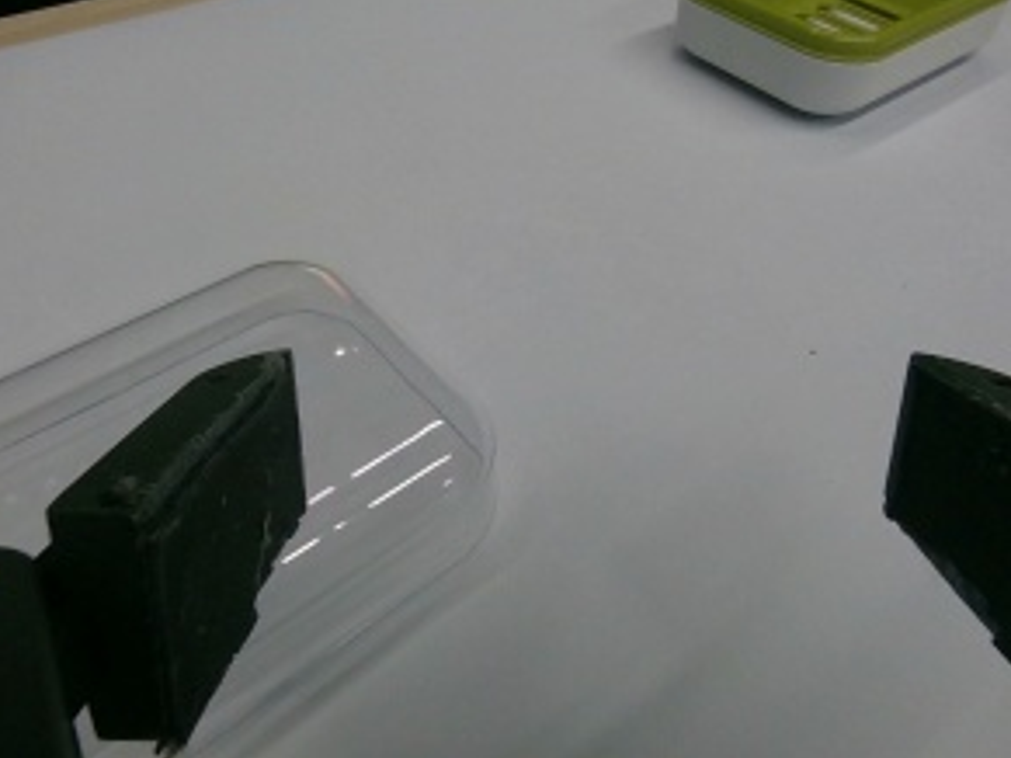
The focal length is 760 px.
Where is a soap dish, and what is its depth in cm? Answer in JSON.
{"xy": [859, 39], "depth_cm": 27.3}
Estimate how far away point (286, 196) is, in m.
0.261
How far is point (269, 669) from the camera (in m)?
0.155
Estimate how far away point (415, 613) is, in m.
0.164
